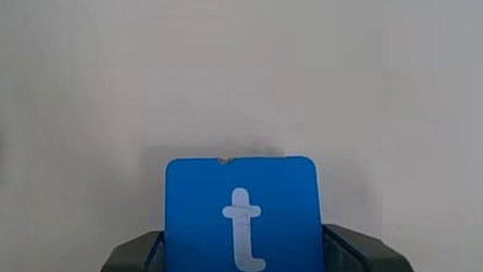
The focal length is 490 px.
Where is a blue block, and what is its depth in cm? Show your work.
Location: (243, 230)
Edge pixels: (164, 236), (320, 233)
Size in pixels = √((320 - 164)² + (236 - 233)²) = 156 px
Physical size ≈ 3.1 cm
Distance = focal length · physical size / size in pixels = 490 · 3.1 / 156 = 9.7 cm
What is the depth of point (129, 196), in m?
0.13
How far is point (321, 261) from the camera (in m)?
0.10
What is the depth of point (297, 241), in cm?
9.7
